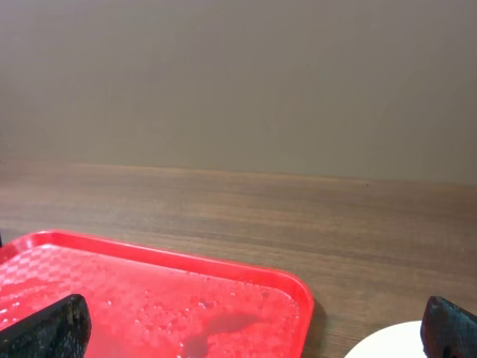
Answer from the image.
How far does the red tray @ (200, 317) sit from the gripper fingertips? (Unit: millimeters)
Roughly 264 millimeters
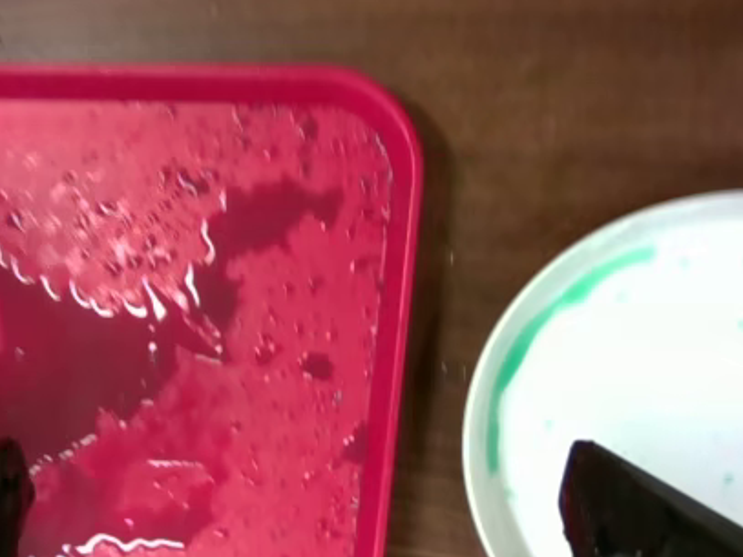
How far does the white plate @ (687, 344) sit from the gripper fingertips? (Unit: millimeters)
Roughly 197 millimeters
